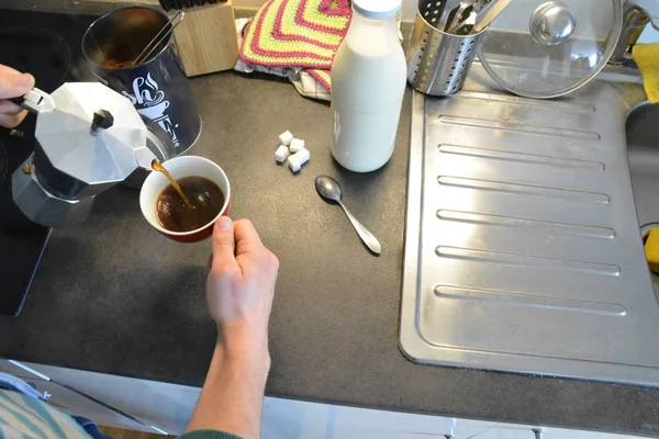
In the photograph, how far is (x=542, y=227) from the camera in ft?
2.27

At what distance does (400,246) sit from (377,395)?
21 centimetres

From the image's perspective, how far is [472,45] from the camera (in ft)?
2.22

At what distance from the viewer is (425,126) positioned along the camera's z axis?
2.51ft

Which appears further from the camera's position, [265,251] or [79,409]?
[79,409]

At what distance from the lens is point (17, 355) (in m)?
0.59

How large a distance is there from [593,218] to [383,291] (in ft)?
1.18

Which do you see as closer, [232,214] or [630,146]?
[232,214]

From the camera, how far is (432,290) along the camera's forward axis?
2.08ft

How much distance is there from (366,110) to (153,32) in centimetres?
33

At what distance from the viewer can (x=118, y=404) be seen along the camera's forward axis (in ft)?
2.58

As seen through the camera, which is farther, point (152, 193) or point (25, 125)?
point (25, 125)

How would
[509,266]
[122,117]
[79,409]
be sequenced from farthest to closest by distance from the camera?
[79,409] > [509,266] > [122,117]

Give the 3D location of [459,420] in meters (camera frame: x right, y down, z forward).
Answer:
(0.18, 0.28, 0.64)

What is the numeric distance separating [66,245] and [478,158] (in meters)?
0.65

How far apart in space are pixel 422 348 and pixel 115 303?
0.42 meters

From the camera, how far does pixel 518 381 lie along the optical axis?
0.58 metres

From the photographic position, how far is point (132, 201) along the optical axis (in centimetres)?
70

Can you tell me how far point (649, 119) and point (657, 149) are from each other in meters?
0.08

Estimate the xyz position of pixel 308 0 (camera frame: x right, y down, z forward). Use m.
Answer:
(-0.04, -0.39, 0.81)

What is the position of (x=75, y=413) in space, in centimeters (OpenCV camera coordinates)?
(-57, 43, 101)

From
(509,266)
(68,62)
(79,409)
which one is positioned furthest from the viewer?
(79,409)

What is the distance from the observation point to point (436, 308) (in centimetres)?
62
